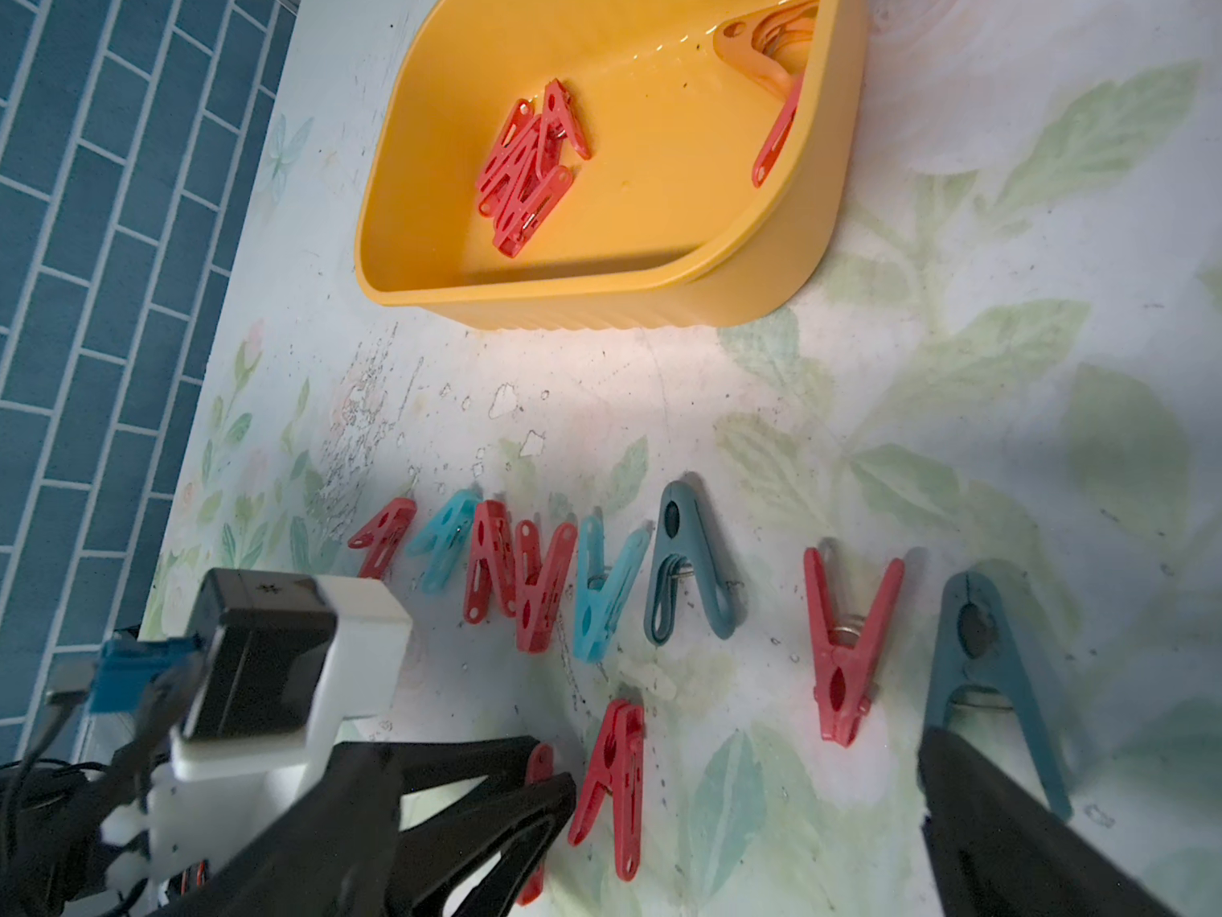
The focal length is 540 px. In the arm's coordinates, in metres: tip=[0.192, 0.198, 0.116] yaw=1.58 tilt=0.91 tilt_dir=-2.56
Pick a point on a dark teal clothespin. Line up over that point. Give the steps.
Dark teal clothespin: at (983, 669)
Going straight down, the gripper lands at: (817, 694)
Gap right in the picture: about 0.046 m
Gap up in the picture: about 0.011 m
Picture right, in the arm's axes = (cos(yaw), sin(yaw)) = (cos(1.58), sin(1.58)) = (-0.009, 1.000)
Picture up, in the arm's axes = (-sin(yaw), cos(yaw)) = (-1.000, -0.009)
Move = gap right * picture right + gap up * picture up = 0.046 * (-0.009, 1.000) + 0.011 * (-1.000, -0.009) = (-0.011, 0.046) m
Goal = tip + move = (0.192, 0.198) + (-0.011, 0.046) = (0.181, 0.244) m
Length of the move = sqrt((-0.011)^2 + 0.046^2) = 0.047 m
Lined up to begin with (within 0.02 m)? 0.047 >= 0.02, so no
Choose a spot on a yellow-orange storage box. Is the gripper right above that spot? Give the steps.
Yellow-orange storage box: at (617, 295)
Going straight down, the gripper lands at: (817, 694)
Gap right in the picture: about -0.043 m
Gap up in the picture: about 0.119 m
Picture right, in the arm's axes = (cos(yaw), sin(yaw)) = (cos(1.58), sin(1.58)) = (-0.009, 1.000)
Picture up, in the arm's axes = (-sin(yaw), cos(yaw)) = (-1.000, -0.009)
Move = gap right * picture right + gap up * picture up = -0.043 * (-0.009, 1.000) + 0.119 * (-1.000, -0.009) = (-0.119, -0.044) m
Goal = tip + move = (0.192, 0.198) + (-0.119, -0.044) = (0.073, 0.154) m
Length of the move = sqrt((-0.119)^2 + (-0.044)^2) = 0.127 m
Lined up (within 0.02 m)? 0.127 >= 0.02, so no
